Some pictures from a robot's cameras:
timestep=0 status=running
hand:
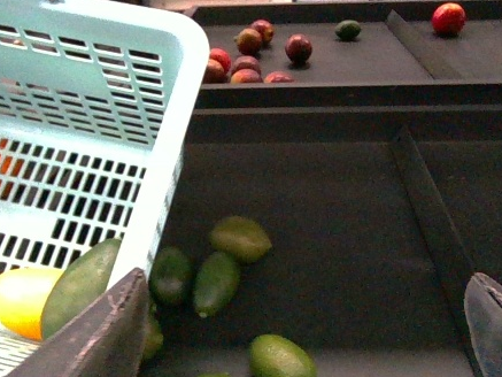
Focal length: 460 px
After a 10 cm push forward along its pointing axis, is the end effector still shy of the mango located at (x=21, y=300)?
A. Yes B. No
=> A
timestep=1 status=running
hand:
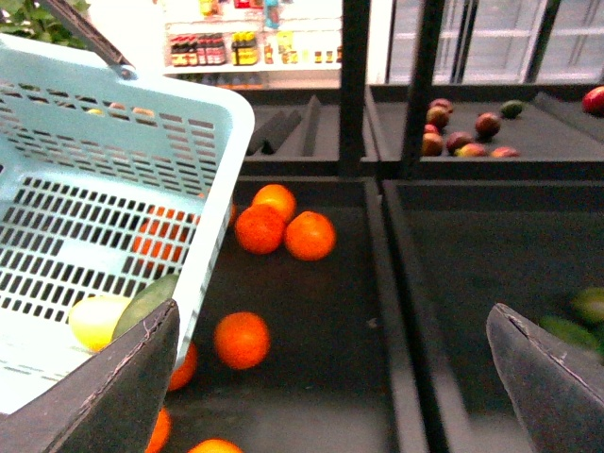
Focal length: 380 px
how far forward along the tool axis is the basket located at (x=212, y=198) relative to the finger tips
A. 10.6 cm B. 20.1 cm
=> B
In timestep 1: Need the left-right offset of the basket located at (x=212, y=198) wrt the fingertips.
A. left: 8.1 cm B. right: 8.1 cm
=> A
